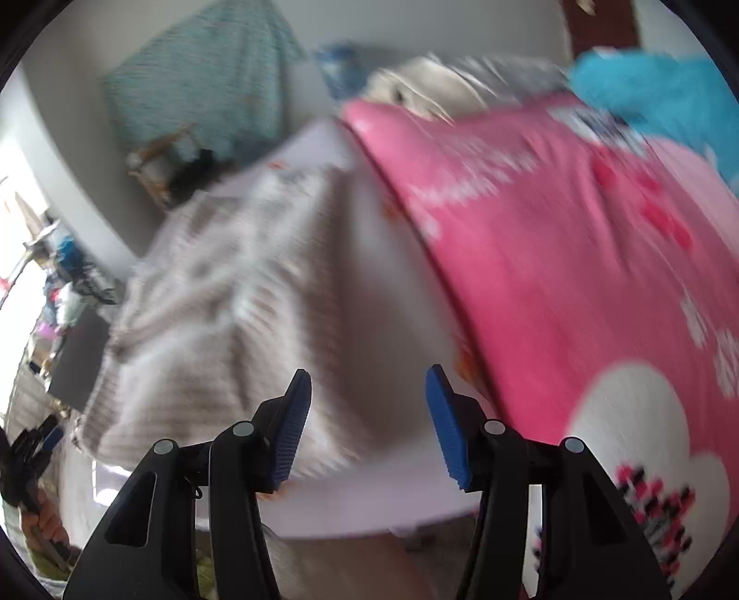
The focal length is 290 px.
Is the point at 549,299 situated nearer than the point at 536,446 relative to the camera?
No

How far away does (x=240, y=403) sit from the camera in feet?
0.726

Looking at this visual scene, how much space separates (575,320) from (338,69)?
1.773 m

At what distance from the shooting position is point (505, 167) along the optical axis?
0.842 ft

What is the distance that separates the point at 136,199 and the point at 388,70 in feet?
5.856

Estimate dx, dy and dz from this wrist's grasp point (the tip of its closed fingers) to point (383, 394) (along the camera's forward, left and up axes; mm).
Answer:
(61, -11, -25)

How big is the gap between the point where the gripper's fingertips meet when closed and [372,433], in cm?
6.8

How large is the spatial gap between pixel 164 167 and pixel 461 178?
1941 mm

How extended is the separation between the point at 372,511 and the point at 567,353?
0.156m

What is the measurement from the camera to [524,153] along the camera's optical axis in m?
0.272

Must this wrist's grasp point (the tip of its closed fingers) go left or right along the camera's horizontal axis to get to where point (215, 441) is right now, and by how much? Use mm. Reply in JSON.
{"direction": "left", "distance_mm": 44}

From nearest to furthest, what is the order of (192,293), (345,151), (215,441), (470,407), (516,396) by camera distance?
(215,441)
(470,407)
(516,396)
(192,293)
(345,151)

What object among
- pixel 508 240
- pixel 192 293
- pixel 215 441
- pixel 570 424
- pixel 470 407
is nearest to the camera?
pixel 215 441

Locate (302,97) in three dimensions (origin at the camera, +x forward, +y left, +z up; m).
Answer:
(1.466, 0.416, 1.363)

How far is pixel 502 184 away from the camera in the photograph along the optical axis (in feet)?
0.788

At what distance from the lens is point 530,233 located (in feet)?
0.647

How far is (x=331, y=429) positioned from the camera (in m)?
0.179

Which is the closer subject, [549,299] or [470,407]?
[470,407]

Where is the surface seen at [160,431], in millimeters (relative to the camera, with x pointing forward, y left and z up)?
(213, 211, -130)

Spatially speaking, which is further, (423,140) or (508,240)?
(423,140)

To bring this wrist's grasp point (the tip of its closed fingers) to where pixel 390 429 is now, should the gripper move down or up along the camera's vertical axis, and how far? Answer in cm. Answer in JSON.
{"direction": "down", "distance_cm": 4.5}

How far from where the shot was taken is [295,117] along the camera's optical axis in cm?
156.0

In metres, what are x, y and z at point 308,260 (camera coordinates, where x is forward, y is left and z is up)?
(0.265, 0.055, 0.043)

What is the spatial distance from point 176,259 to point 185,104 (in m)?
1.708

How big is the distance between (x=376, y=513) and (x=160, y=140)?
2234mm

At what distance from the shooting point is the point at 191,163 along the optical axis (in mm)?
1141

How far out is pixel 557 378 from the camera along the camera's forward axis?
14.2cm
